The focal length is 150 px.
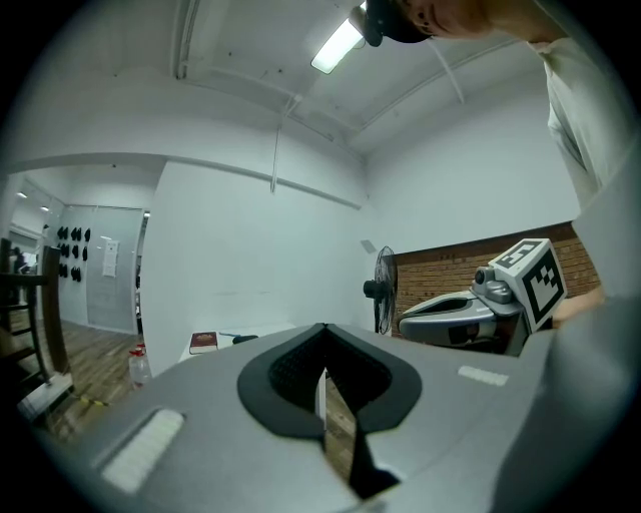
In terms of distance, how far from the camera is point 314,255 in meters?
1.494

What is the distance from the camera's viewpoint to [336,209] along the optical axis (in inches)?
68.72

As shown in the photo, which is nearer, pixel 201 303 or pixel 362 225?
pixel 201 303

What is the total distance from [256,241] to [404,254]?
1.601 m

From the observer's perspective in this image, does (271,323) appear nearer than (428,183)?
Yes

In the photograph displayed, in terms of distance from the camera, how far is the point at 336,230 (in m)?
1.696

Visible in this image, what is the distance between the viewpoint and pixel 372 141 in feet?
6.128

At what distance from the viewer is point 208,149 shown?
0.945m

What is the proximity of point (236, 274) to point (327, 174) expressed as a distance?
144.1 centimetres

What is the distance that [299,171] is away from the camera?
4.762ft

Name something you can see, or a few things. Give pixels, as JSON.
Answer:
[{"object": "case", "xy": [243, 339]}]

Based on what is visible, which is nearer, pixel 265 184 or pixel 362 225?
pixel 265 184

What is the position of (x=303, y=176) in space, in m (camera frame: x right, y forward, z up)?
(-0.183, 1.472, 0.819)

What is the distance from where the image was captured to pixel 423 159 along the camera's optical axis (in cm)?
141.4

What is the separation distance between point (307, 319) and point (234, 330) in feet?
2.126

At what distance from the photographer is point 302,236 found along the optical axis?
56.83 inches

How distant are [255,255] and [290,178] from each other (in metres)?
0.820

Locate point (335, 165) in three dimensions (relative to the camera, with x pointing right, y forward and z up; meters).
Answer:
(0.173, 1.769, 1.144)
